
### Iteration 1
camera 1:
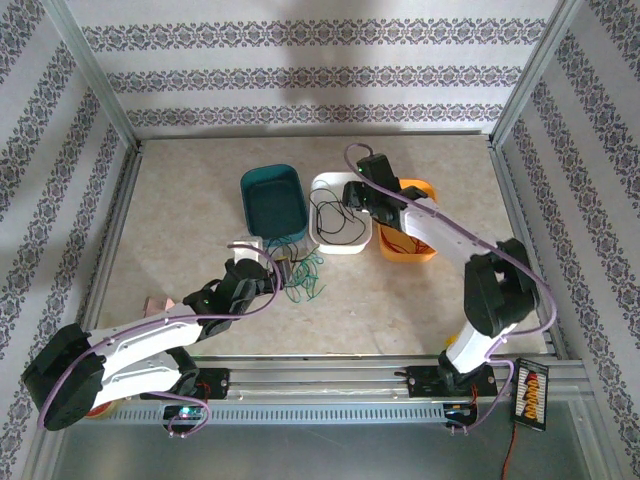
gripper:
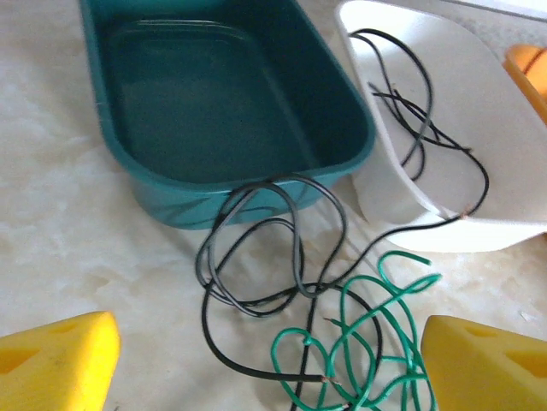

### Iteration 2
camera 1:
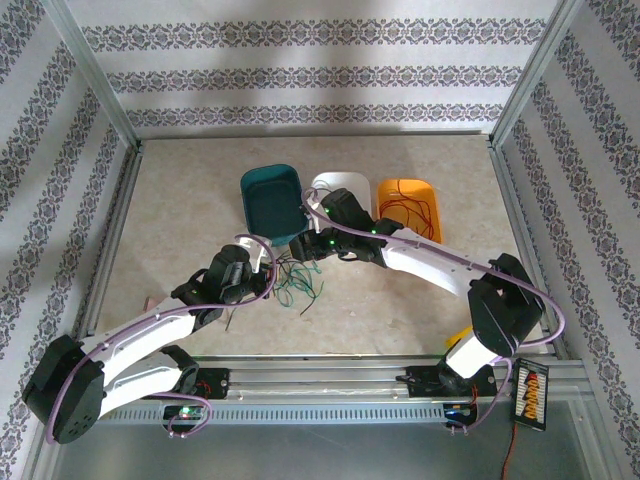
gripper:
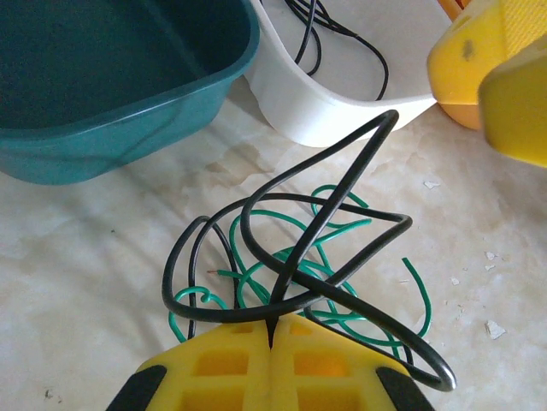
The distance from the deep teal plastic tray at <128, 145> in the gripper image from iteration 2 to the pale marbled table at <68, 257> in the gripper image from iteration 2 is 6.5 centimetres.
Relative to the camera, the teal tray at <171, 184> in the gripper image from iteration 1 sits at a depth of 15.6 centimetres.
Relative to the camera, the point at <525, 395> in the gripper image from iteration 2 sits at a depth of 22.4 centimetres.
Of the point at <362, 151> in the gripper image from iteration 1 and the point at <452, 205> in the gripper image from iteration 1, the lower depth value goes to the point at <362, 151> in the gripper image from iteration 1.
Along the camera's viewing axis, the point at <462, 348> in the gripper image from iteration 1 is 7.7 centimetres out.
